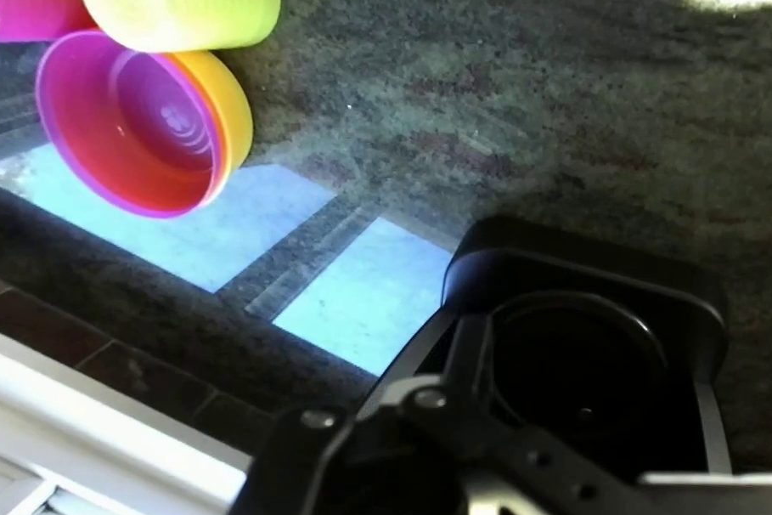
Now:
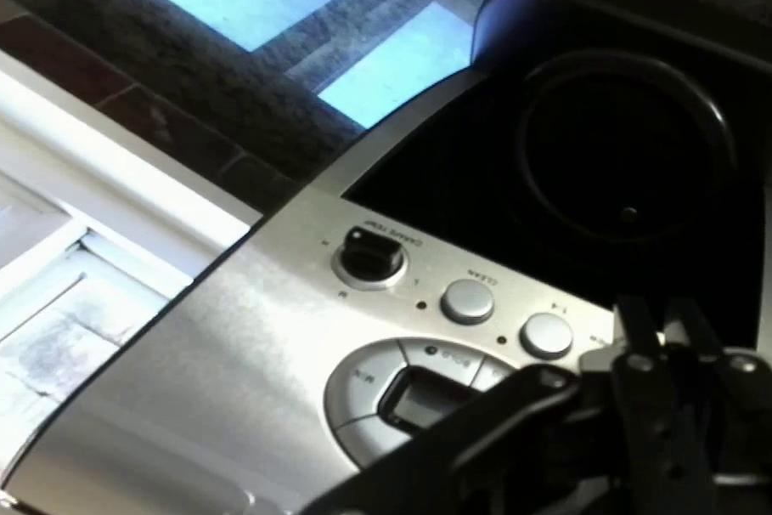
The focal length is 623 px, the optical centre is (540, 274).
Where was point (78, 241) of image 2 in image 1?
[45, 503]
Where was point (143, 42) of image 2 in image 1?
[126, 303]
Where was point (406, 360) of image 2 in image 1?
out of view
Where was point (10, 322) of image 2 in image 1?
out of view
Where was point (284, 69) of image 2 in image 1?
[263, 316]
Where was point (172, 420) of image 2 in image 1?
out of view
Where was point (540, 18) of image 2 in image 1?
[498, 271]
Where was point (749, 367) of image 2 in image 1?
on the gripper
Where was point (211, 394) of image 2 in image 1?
out of view
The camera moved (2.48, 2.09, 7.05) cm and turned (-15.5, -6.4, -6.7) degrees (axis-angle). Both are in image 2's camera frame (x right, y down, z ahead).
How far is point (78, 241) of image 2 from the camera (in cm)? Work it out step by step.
Match in image 1: (45, 503)
Lens distortion: small
Corrected for the turn = (45, 503) rotated by (15.5, 6.4, 6.7) degrees = (157, 268)
Disparity in x = 157 - 78 = 79 px
Pixels from centre = 157 - 540 = -383 px
Depth = (focal length * move right - pixels from centre * move ahead) / disparity = (623 * 2.48 - (-383) * 7.05) / 79 = (1545.04 - (-2700.15)) / 79 = 4245.19 / 79 = 53.7 cm
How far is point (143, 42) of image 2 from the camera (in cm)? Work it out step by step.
Match in image 1: (126, 303)
Lens distortion: small
Corrected for the turn = (126, 303) rotated by (15.5, 6.4, 6.7) degrees = (217, 92)
Disparity in x = 217 - 143 = 74 px
Pixels from centre = 217 - 540 = -323 px
Depth = (focal length * move right - pixels from centre * move ahead) / disparity = (623 * 2.48 - (-323) * 7.05) / 74 = (1545.04 - (-2277.15)) / 74 = 3822.19 / 74 = 51.7 cm
